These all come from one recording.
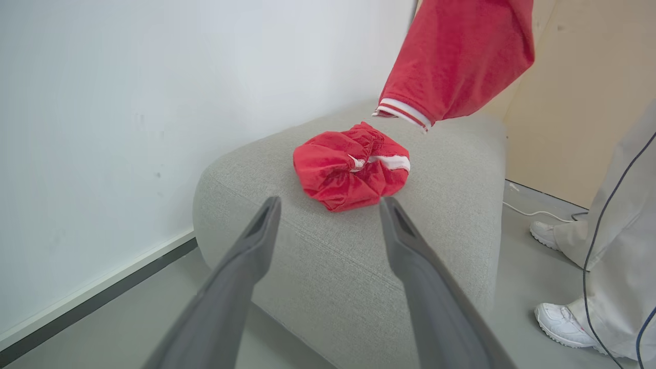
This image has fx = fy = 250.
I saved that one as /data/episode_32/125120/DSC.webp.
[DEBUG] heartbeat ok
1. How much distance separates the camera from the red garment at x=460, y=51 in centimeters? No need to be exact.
That's 25 cm.
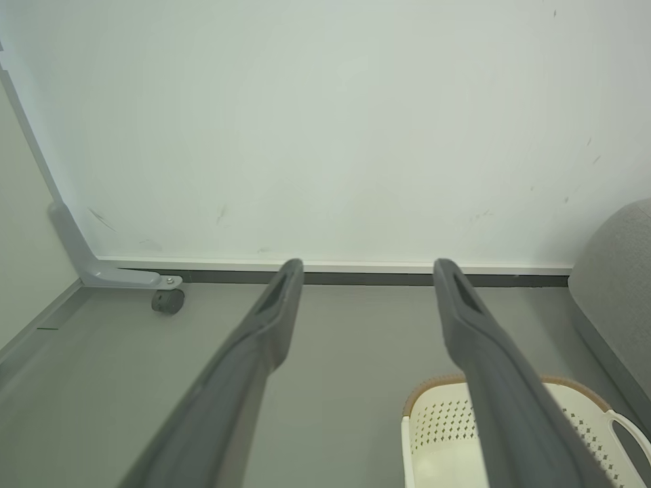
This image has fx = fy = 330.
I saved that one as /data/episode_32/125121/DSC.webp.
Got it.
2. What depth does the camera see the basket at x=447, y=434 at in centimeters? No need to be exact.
48 cm, roughly.
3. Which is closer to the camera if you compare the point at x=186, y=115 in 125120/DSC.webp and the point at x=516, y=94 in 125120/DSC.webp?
The point at x=186, y=115 in 125120/DSC.webp, by the look of it.
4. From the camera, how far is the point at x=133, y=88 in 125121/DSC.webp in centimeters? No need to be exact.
I'd estimate 61 cm.
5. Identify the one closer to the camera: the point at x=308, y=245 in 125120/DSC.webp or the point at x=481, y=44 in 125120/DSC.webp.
The point at x=481, y=44 in 125120/DSC.webp, by the look of it.
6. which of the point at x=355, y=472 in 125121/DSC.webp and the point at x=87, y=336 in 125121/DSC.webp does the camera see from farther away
The point at x=87, y=336 in 125121/DSC.webp is further away.
